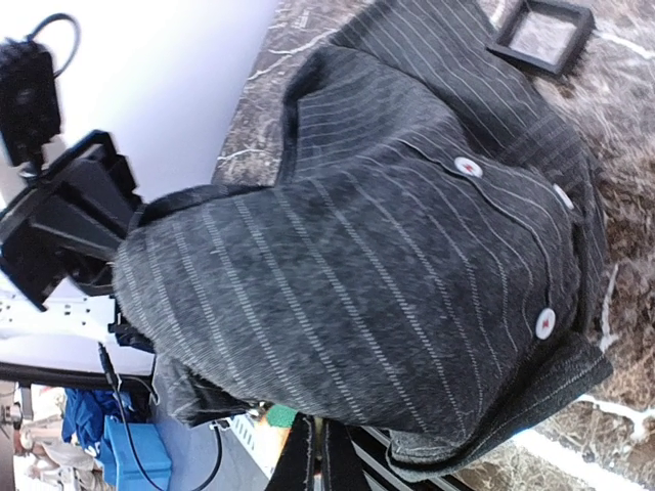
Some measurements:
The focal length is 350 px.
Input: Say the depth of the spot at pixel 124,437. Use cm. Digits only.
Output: 55.2
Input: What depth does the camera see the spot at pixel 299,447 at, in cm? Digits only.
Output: 7.1
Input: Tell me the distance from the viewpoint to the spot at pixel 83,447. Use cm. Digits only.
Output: 56.3
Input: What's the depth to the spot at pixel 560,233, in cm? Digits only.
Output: 12.9
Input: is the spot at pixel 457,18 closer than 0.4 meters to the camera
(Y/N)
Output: Y
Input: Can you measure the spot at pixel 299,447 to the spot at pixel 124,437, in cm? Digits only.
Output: 69.7
